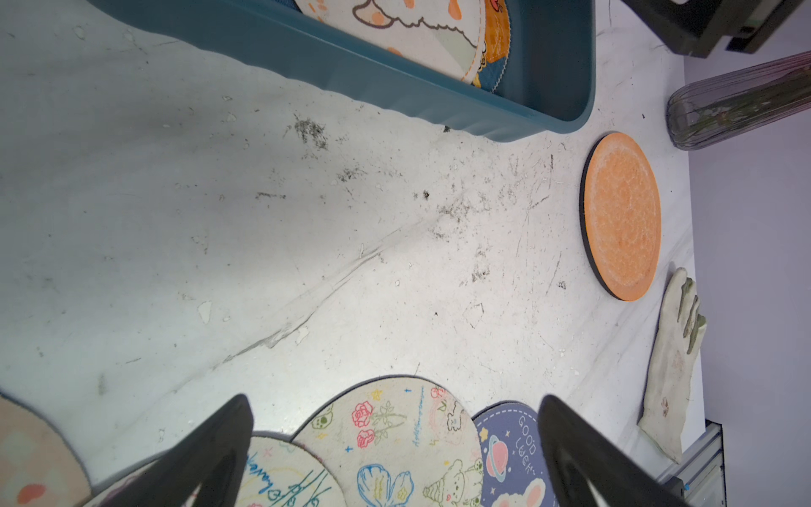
Would you be wrong to say the orange coaster near (624, 214) is in neither the centre nor the right of the picture? Answer: Yes.
If the orange coaster near (624, 214) slid sideways at a constant speed, which way, left or right, would get it out of the photo sooner? Answer: Right.
